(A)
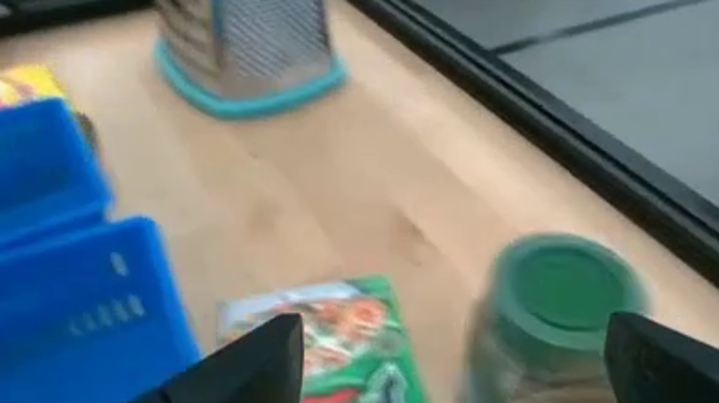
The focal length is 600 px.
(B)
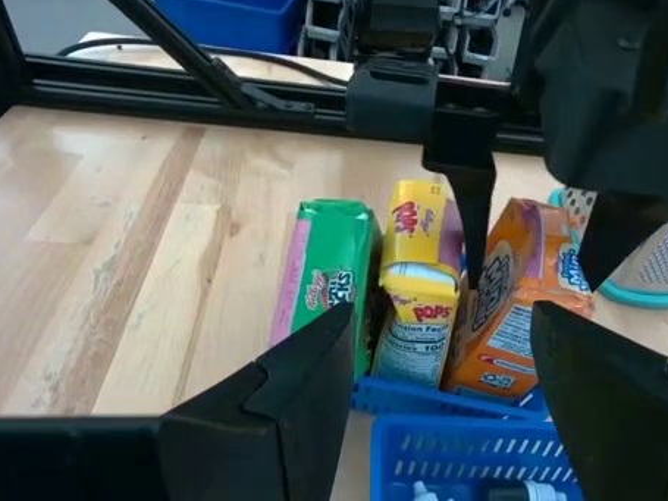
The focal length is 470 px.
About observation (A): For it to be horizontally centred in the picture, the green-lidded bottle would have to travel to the left.
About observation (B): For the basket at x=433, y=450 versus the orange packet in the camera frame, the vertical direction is down.
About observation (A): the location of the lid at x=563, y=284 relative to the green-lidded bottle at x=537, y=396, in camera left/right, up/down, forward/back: 1 cm to the right, 3 cm up and 0 cm back
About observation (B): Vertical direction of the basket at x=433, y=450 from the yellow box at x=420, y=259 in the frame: down
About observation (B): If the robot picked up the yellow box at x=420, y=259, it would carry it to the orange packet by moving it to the right in the frame.
